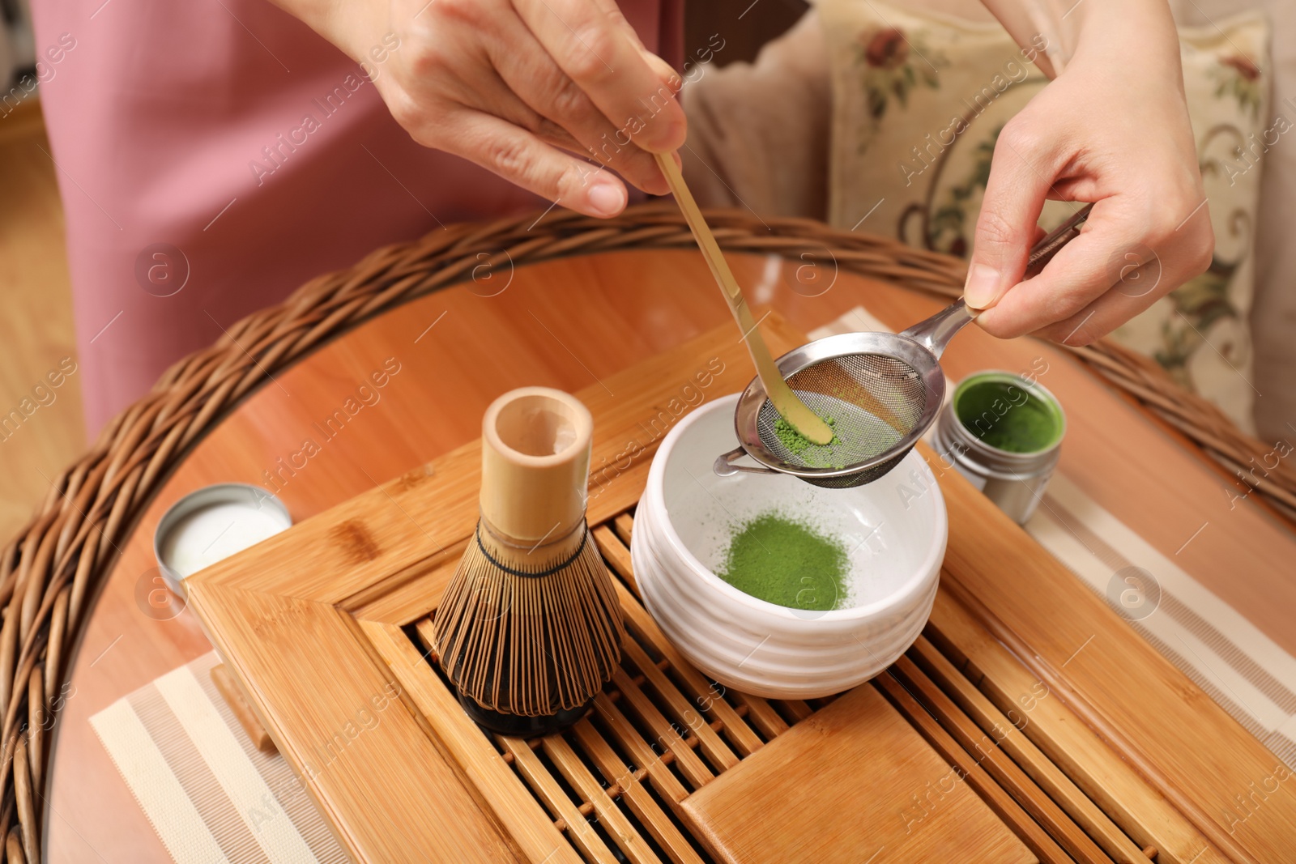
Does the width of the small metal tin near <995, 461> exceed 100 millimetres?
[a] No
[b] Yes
[a]
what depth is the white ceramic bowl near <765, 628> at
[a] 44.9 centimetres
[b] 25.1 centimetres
[a]
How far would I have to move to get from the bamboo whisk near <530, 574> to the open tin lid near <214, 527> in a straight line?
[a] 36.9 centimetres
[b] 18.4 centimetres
[b]
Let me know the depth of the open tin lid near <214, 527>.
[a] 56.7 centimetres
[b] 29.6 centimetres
[a]
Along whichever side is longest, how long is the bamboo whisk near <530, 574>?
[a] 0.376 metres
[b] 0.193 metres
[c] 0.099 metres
[c]
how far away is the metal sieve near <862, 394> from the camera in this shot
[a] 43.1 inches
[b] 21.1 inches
[b]
